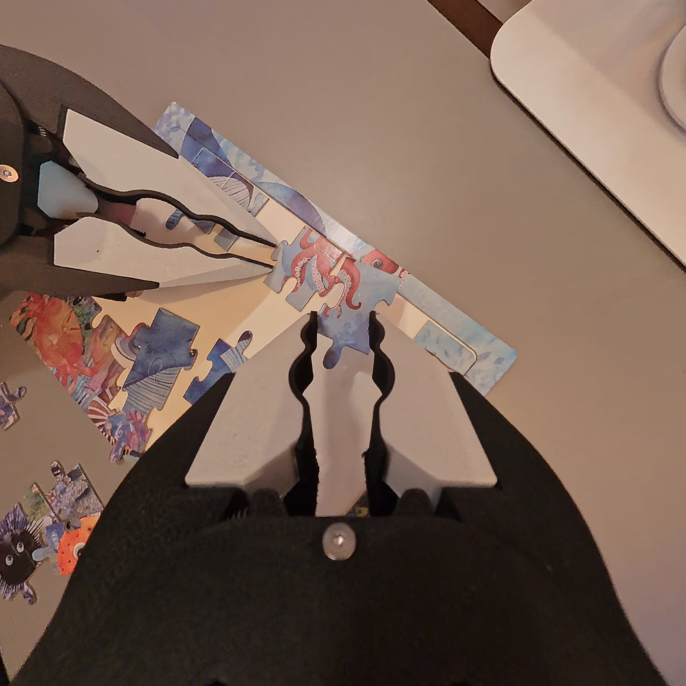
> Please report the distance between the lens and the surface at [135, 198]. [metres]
roughly 0.147m
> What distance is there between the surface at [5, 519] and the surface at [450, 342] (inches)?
roughly 13.4in
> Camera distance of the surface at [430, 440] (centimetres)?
roughly 7.2cm
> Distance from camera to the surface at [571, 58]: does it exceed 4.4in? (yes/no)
yes
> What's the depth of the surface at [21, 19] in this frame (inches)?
roughly 10.4in
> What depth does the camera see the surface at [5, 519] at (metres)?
roughly 0.212m
